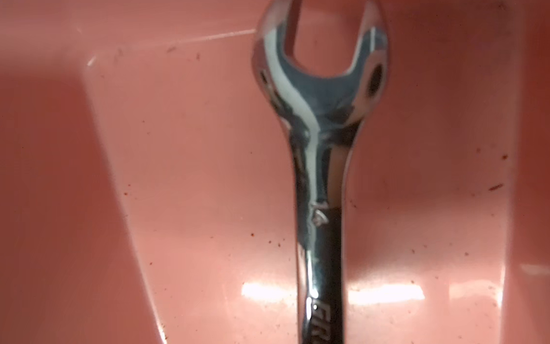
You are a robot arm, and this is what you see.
depth of the surface at 295,77
Measure in centimeters. 7.3 centimeters from the camera.
Find the depth of the surface at 226,2. Measure in centimeters. Approximately 10.0 centimeters.
How far away from the viewer does the surface at 19,238 sit, in centimeters? Looks like 11.1 centimeters.
When you look at this photo, can you tell me which of the two, the surface at 363,314 or the surface at 152,337, is positioned farther away from the camera that took it? The surface at 152,337 is the more distant one.
